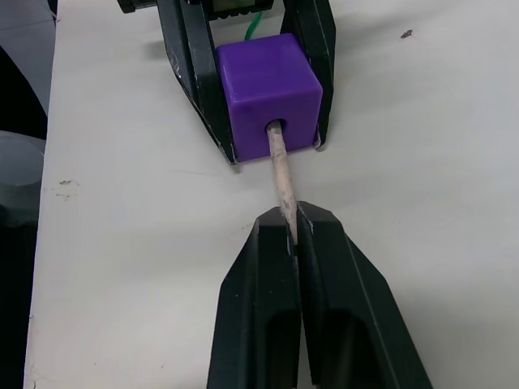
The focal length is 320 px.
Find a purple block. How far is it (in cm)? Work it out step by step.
Pixel: (269, 80)
Opposite edges: (228, 104), (320, 86)
Size in pixels = √((320 - 228)² + (104 - 86)²) = 94 px
Physical size ≈ 2.9 cm
Depth = focal length · physical size / size in pixels = 320 · 2.9 / 94 = 9.9 cm
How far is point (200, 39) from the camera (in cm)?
10.4
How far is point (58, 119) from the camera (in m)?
0.132
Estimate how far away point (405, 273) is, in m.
0.093
